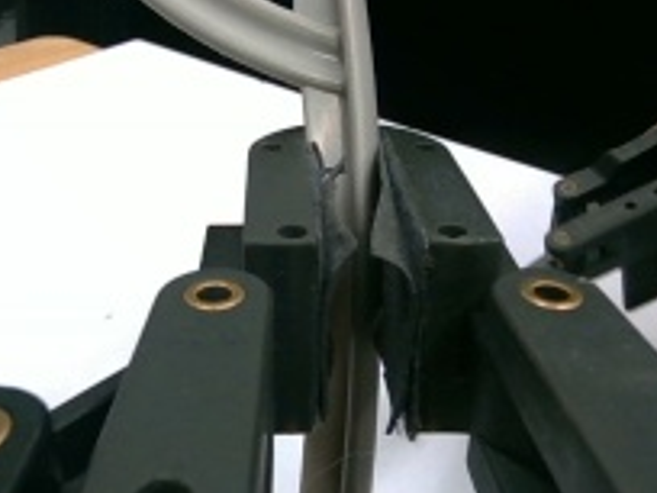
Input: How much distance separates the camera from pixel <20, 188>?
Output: 36.8 cm.
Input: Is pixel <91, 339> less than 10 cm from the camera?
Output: Nope.
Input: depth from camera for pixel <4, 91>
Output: 47.7 cm.
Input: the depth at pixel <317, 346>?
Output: 8.6 cm.
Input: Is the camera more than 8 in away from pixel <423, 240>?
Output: Nope.
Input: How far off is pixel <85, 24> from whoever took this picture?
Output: 140.1 cm.
